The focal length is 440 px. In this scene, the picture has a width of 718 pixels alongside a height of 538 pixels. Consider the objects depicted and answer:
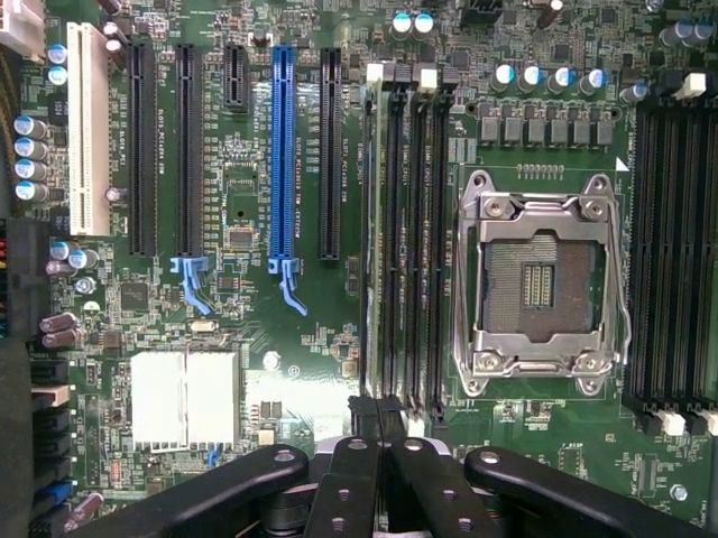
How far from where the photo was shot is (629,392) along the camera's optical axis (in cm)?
20.2

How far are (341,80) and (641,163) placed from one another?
0.140m

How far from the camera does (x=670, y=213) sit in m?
0.201

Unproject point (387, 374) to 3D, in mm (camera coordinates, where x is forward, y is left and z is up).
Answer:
(201, -13, -46)

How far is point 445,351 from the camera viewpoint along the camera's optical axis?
20.2cm

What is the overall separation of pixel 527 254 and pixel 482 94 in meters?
0.075

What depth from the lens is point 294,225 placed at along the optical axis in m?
0.197

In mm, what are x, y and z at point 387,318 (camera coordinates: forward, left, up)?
(200, -13, -20)

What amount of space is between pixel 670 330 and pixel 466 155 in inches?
4.96

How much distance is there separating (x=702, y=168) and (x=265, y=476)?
0.746ft

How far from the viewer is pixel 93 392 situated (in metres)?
0.199

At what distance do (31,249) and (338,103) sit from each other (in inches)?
5.61

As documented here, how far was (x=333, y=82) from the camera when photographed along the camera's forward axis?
191 millimetres

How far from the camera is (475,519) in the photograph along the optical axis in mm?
76

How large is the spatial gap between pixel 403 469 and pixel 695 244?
19.0 cm

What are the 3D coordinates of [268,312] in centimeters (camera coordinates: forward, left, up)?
(19.9, 4.0, -1.7)

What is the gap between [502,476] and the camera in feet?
0.308

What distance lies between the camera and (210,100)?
19.3 cm
